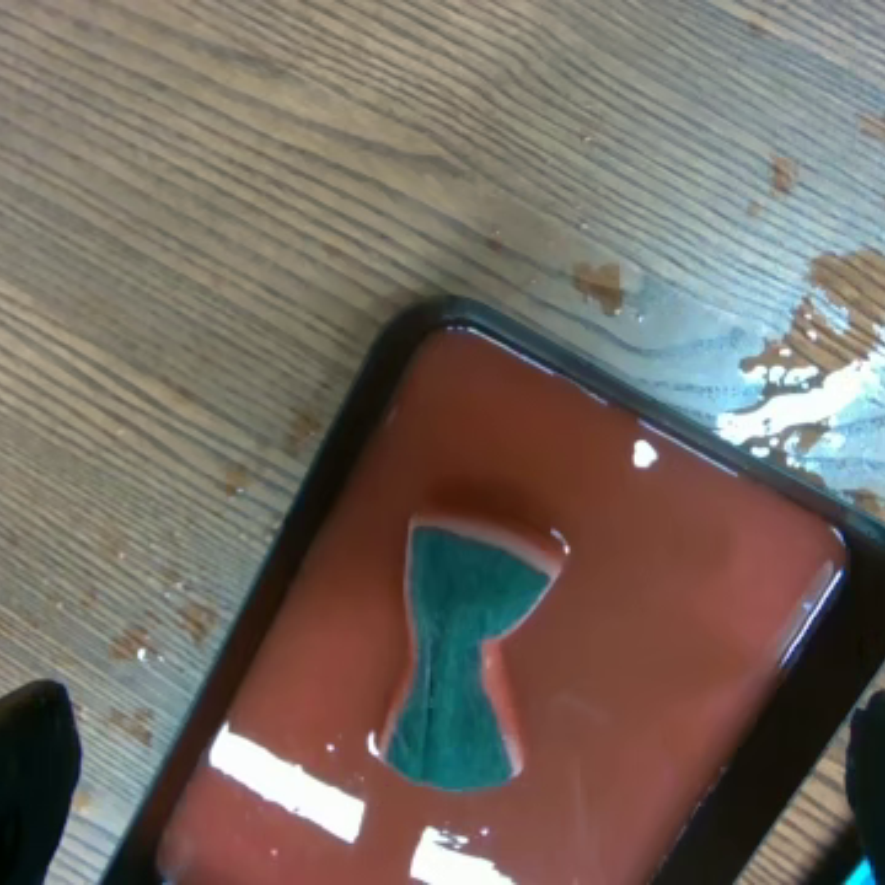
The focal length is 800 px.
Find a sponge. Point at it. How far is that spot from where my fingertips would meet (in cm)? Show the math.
Where the fingertips would meet: at (457, 727), depth ~ 9.5 cm
Sponge: at (480, 564), depth ~ 26.3 cm
Ahead = object depth - fingertip depth = 26.3 - 9.5 = 16.8 cm
Right of the fingertips ~ 0.6 cm
Down from the fingertips ~ 0.6 cm
Distance = sqrt(ahead**2 + right**2 + down**2) = sqrt(16.8**2 + 0.6**2 + 0.6**2) = 16.8 cm
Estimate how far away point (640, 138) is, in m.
0.27
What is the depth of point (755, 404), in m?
0.28
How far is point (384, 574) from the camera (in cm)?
29.5
